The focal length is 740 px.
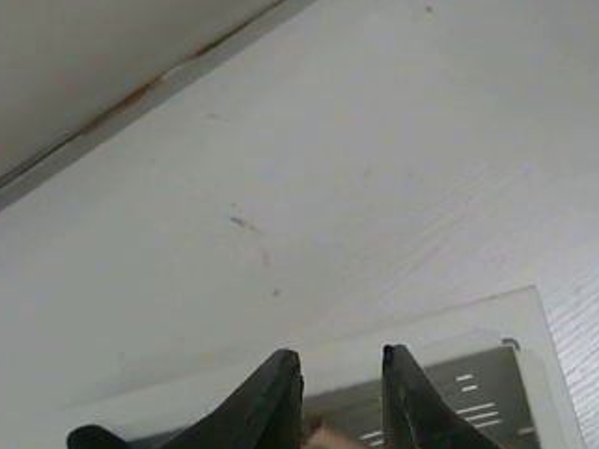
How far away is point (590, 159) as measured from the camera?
0.368m

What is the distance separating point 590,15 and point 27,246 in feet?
1.189

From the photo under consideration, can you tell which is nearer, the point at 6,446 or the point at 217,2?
the point at 6,446

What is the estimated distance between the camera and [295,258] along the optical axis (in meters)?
0.399

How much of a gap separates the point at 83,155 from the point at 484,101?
0.849ft

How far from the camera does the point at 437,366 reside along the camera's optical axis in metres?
0.206

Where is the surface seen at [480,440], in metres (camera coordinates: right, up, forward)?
(0.023, -0.028, 0.093)

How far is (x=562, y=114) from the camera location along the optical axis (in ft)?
1.269

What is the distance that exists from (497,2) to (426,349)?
0.298m

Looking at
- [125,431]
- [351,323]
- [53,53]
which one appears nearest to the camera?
[125,431]

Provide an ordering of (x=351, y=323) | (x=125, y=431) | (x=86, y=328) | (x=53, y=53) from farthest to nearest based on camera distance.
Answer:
1. (x=53, y=53)
2. (x=86, y=328)
3. (x=351, y=323)
4. (x=125, y=431)

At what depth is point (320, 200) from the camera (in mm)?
412

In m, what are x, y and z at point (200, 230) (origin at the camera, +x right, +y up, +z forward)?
(-0.056, -0.004, 0.430)

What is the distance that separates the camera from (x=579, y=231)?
1.151 ft

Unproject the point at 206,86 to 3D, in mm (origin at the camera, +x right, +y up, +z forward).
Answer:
(-59, 88, 487)

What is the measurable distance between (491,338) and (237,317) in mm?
209

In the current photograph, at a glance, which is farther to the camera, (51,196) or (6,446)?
(51,196)

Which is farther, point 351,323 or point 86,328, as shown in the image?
point 86,328

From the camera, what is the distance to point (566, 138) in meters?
0.379

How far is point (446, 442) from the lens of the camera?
0.299 ft

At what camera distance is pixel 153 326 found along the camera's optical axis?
40.7 centimetres

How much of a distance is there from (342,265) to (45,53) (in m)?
0.237

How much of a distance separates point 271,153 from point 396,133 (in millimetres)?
75
